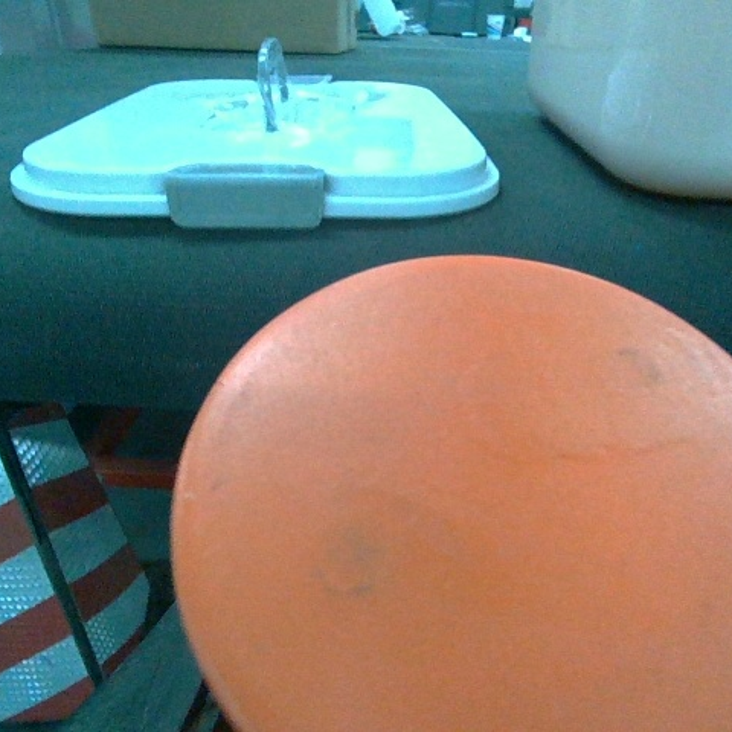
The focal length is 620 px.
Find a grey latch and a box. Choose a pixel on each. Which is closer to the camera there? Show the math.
Grey latch: at (241, 194), depth ≈ 24.9 cm
Box: at (308, 26), depth ≈ 108.0 cm
Depths: 24.9 < 108.0
Answer: grey latch
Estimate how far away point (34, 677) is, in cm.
72.1
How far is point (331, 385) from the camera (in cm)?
7.3
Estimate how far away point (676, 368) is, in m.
0.07
